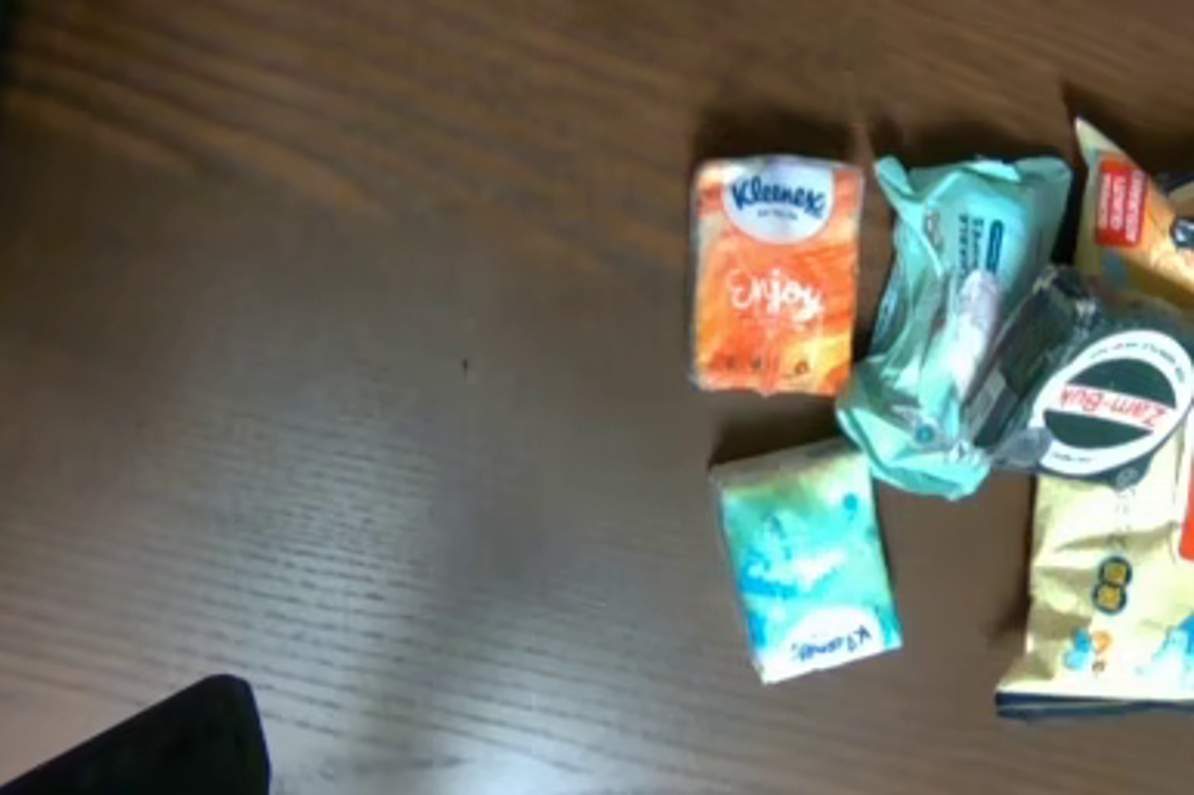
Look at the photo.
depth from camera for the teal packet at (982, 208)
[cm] Roughly 33 centimetres from the viewpoint.
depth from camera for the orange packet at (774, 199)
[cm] Roughly 31 centimetres from the viewpoint.
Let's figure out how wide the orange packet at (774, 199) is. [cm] Approximately 5 centimetres.
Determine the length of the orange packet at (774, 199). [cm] About 7 centimetres, I think.
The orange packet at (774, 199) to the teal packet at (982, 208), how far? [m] Around 0.07 metres.
